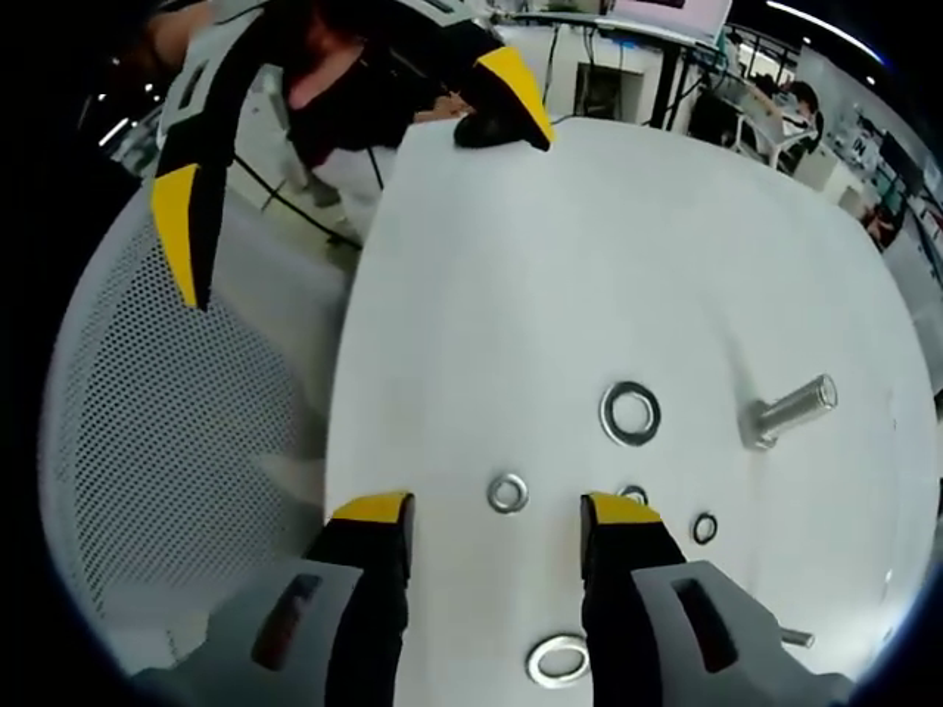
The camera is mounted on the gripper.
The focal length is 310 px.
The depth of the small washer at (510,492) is 13.2 centimeters.
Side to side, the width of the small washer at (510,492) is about 1.9 centimeters.
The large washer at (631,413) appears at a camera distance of 14.4 centimeters.
